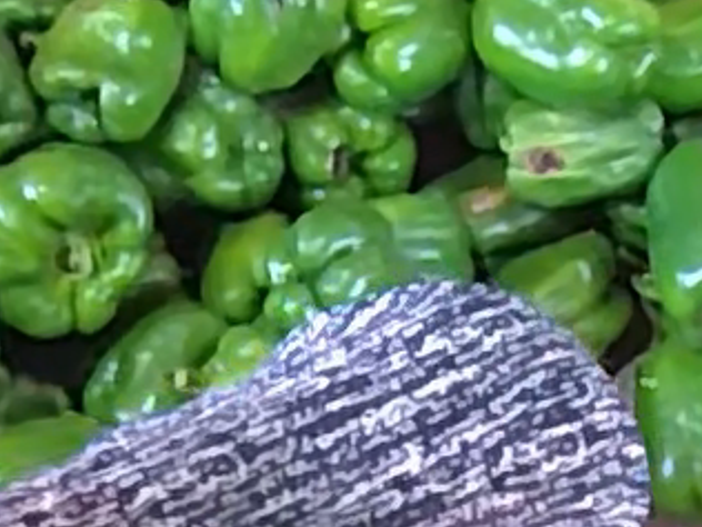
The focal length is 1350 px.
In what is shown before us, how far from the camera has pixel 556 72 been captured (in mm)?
755

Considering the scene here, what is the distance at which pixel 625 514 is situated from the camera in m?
0.433

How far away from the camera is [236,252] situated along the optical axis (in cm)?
80.0

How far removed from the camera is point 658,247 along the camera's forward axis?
0.747 m

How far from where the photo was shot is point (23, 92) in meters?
0.751

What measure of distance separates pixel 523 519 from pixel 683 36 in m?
0.466

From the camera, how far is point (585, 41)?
0.748 metres

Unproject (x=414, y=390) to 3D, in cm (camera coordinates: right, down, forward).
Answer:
(1.9, 3.8, 41.3)

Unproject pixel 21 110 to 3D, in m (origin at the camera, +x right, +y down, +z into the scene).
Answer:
(-0.182, -0.085, 0.752)

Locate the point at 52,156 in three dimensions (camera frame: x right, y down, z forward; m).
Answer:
(-0.166, -0.060, 0.758)

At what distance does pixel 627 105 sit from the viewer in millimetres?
780

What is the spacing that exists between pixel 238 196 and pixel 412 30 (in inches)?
5.58

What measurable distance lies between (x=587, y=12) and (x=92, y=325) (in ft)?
1.076

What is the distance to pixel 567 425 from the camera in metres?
0.416

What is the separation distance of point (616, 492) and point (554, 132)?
396 millimetres

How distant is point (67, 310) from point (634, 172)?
334 mm

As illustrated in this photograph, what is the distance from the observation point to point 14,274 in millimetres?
740
